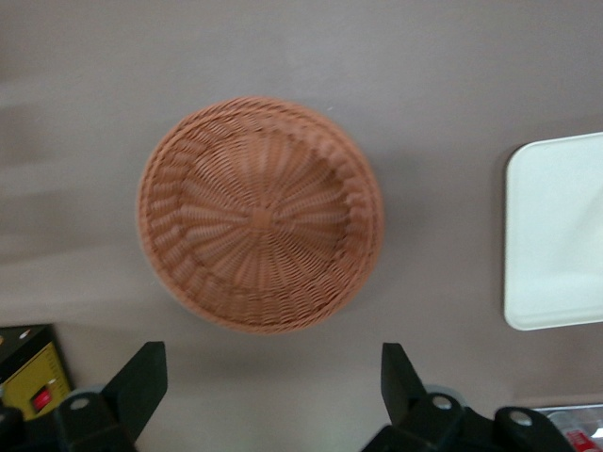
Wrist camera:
you need to point at the basket @ column 259, row 216 - up or down in your camera picture? To be aimed dead at the basket @ column 259, row 216, I should move in my camera view up.
Is the basket @ column 259, row 216 left or right of the gripper, and by how much? Round it. For the fingers to line up with the basket @ column 259, row 216, the hand should shift 0.04 m left.
Say the depth of the basket @ column 259, row 216. Round it. The camera's distance to the basket @ column 259, row 216 comes out to 0.47 m.
